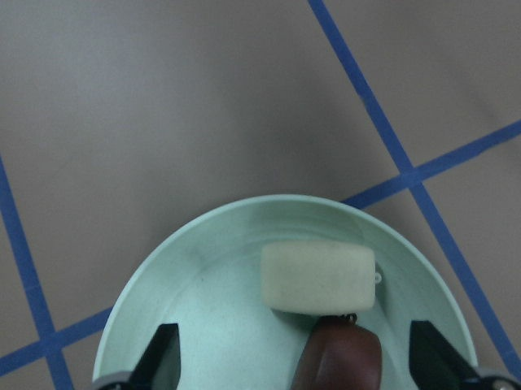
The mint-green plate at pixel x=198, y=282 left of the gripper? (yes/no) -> Yes
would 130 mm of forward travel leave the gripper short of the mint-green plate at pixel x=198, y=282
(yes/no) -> No
